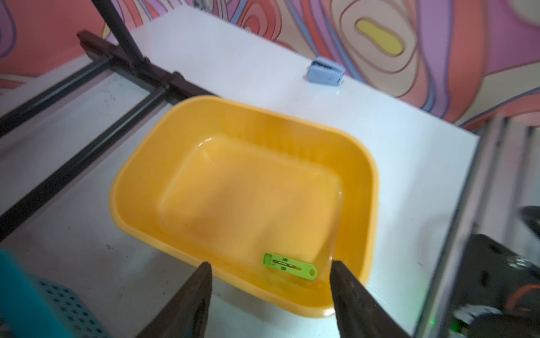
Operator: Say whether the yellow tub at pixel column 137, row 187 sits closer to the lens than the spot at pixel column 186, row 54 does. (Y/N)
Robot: Y
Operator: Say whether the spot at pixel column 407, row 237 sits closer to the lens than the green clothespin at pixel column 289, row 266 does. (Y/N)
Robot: N
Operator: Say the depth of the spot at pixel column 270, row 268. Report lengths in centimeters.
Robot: 19.7 cm
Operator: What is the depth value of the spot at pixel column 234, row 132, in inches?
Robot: 10.4 in
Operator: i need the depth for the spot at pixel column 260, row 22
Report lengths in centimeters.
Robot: 48.2 cm
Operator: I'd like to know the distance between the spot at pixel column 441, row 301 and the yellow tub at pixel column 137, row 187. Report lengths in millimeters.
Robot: 320 mm
